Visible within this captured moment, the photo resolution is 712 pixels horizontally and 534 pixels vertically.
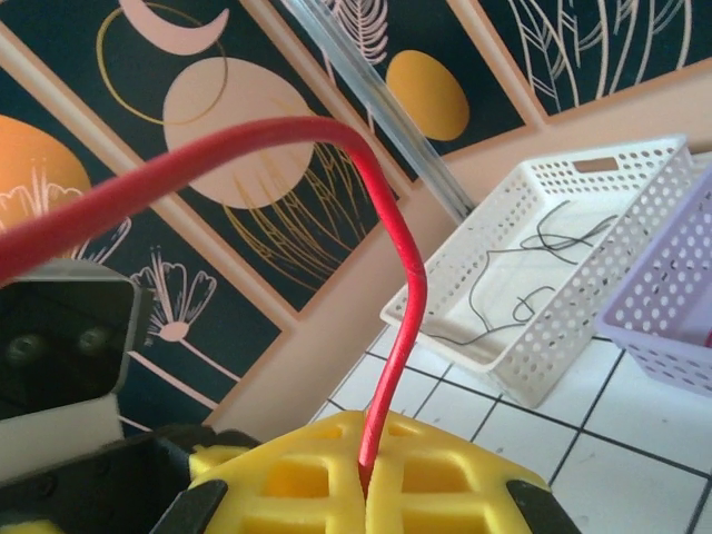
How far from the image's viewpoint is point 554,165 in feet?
2.06

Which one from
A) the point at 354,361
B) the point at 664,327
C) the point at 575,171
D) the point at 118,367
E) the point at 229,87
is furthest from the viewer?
the point at 354,361

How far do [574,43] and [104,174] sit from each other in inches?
26.32

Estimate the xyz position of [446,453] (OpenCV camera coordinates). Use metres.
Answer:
(0.015, 0.029, 0.071)

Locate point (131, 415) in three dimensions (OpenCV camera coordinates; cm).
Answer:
(-33.8, 21.7, 65.8)

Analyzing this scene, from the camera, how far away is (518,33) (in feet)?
1.92

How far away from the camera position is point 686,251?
386 millimetres

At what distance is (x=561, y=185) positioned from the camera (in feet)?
2.12

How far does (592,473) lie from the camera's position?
1.162 ft

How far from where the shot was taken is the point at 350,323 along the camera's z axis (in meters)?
0.83

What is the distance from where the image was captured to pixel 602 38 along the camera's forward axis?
0.52 meters

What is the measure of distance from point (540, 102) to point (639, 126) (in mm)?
136

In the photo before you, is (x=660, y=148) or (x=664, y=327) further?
(x=660, y=148)

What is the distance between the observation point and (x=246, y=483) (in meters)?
0.06

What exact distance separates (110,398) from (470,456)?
12.9cm

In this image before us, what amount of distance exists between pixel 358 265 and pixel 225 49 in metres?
0.43

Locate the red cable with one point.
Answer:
[401, 334]

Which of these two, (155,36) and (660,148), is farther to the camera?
(155,36)
